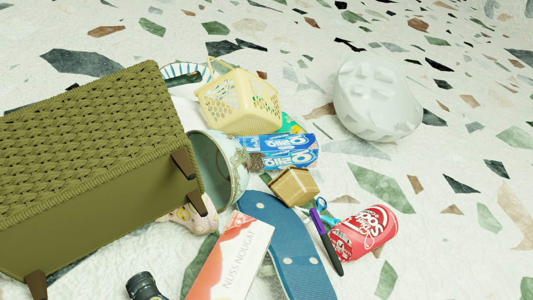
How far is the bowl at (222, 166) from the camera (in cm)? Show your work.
Edge pixels: (192, 130), (219, 213)
Physical size ≈ 16.6 cm
Size in the image = √((219 - 192)² + (213 - 130)²) = 87 px
Focal length ≈ 380 px
Distance from the camera = focal length × physical size / size in the image = 380 × 16.6 / 87 = 72.5 cm
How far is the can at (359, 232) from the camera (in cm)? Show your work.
Edge pixels: (333, 248), (396, 216)
Physical size ≈ 13.5 cm
Size in the image = √((396 - 333)² + (248 - 216)²) = 71 px
Distance from the camera = focal length × physical size / size in the image = 380 × 13.5 / 71 = 72.3 cm
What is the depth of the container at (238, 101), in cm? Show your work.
Edge pixels: (194, 95), (278, 95)
Physical size ≈ 18.8 cm
Size in the image = 278 - 194 = 84 px
Distance from the camera = focal length × physical size / size in the image = 380 × 18.8 / 84 = 85.0 cm
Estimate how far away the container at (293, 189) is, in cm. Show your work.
Edge pixels: (277, 197), (308, 170)
Physical size ≈ 8.2 cm
Size in the image = √((308 - 277)² + (197 - 170)²) = 41 px
Distance from the camera = focal length × physical size / size in the image = 380 × 8.2 / 41 = 76.0 cm
